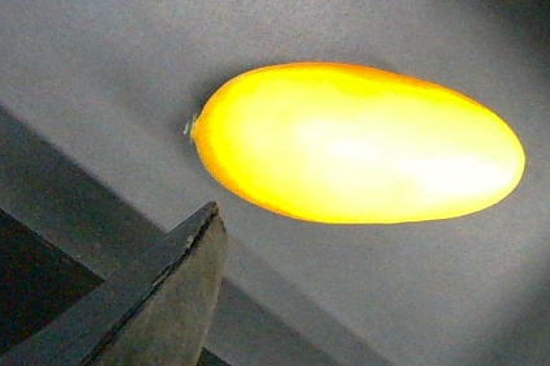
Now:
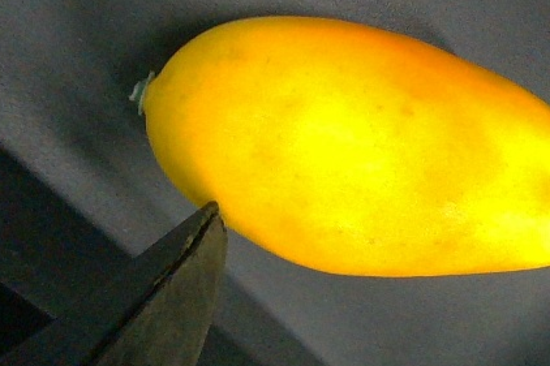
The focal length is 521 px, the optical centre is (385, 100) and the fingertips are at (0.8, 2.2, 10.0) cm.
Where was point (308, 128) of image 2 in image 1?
[300, 132]
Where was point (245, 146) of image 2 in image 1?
[262, 151]
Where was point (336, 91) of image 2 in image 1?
[311, 104]
